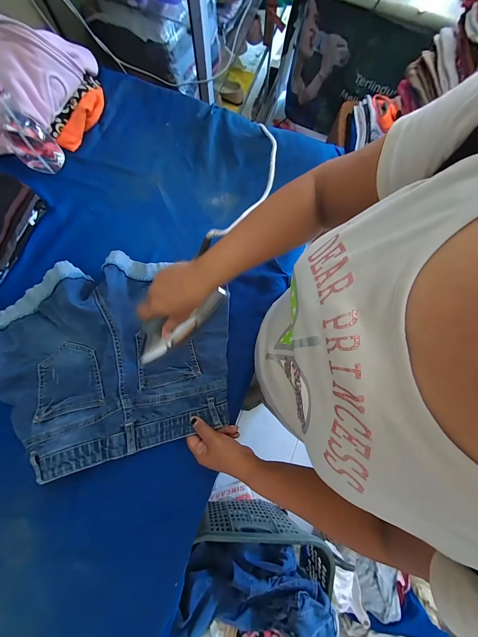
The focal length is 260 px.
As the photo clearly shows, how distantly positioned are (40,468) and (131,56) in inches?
40.00

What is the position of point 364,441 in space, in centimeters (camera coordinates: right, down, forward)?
(9.3, 9.1, 18.2)

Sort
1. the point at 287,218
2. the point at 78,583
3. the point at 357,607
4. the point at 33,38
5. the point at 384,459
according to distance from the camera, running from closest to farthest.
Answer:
the point at 384,459 < the point at 287,218 < the point at 78,583 < the point at 33,38 < the point at 357,607

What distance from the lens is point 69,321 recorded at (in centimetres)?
44.0

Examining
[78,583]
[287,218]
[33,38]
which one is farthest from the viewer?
[33,38]

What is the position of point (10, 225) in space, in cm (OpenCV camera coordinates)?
(-41.1, -16.6, 47.9)

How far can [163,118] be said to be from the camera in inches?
23.08

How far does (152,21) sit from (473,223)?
92.3 cm

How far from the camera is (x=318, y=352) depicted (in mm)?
217

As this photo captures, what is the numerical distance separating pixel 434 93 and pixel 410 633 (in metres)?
1.752

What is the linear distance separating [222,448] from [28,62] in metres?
0.769

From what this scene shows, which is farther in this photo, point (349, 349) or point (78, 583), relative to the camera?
point (78, 583)

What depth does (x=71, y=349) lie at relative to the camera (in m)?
0.472

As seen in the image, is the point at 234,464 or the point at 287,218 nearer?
the point at 287,218

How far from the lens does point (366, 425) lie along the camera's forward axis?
0.177 meters

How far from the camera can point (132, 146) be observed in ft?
1.903

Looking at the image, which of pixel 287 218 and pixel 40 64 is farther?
pixel 40 64

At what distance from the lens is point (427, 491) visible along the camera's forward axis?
0.154 m

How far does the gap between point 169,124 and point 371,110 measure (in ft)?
2.620

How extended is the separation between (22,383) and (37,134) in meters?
0.468

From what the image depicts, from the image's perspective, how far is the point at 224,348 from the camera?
46.8 cm

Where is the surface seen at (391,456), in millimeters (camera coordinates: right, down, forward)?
(104, 94, 167)

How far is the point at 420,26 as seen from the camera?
35.42 inches
